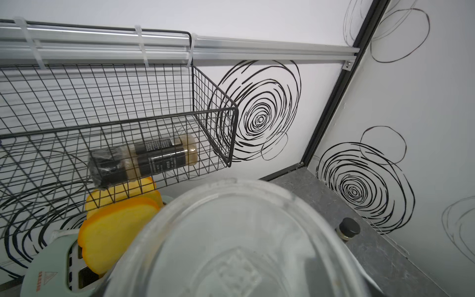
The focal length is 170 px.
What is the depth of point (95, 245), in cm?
22.2
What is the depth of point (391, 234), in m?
0.546
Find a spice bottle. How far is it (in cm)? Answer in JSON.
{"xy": [143, 159], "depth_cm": 17.9}
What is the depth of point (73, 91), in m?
0.227
